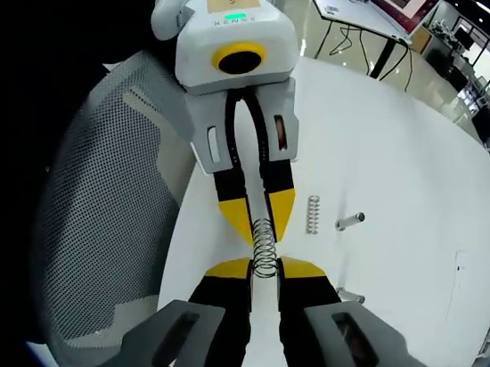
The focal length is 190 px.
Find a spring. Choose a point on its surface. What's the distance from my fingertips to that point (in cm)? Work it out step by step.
Where the fingertips would meet: pixel (264, 262), depth ~ 12.5 cm
Spring: pixel (314, 204), depth ~ 25.5 cm
Forward = object depth - fingertip depth = 25.5 - 12.5 = 13.0 cm
Right of the fingertips ~ 7.3 cm
Down from the fingertips ~ -2.2 cm
Straight-line distance = sqrt(forward**2 + right**2 + down**2) = sqrt(13.0**2 + 7.3**2 + (-2.2)**2) = 15.1 cm
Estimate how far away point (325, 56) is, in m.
1.644
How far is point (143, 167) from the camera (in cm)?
21.8
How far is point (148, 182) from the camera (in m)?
0.228
